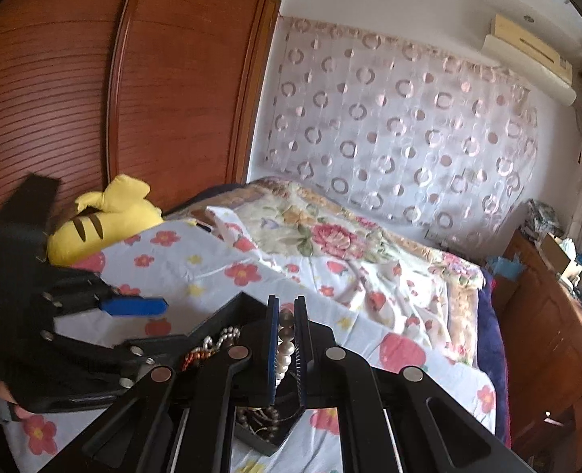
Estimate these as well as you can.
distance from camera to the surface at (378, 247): 1.11 meters
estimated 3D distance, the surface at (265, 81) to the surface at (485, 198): 2.12 meters
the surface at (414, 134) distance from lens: 1.61 meters
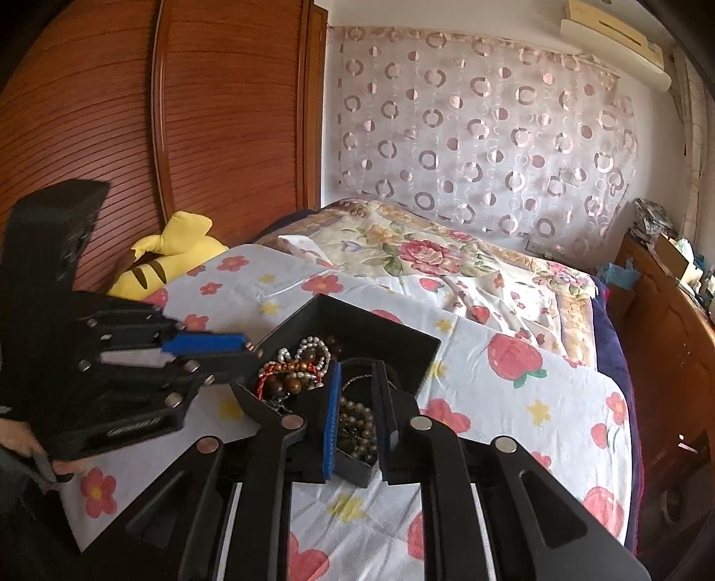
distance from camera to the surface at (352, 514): 0.15 meters
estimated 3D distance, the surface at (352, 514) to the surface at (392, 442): 0.14 meters
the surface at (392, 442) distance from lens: 0.07 meters
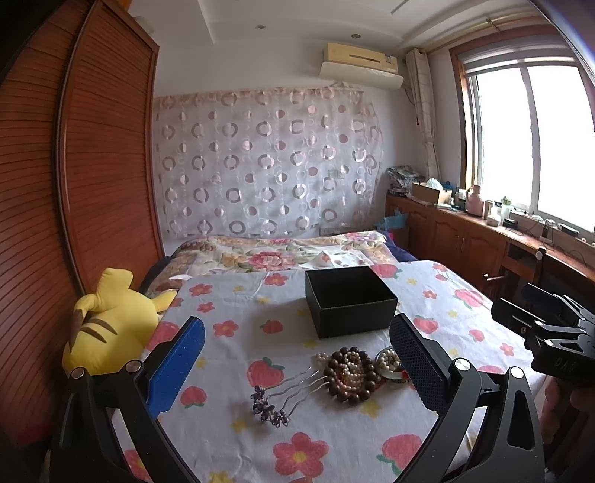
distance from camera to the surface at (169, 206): 2.00 meters
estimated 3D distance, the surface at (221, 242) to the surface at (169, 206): 1.06 meters
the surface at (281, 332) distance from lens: 0.35 meters
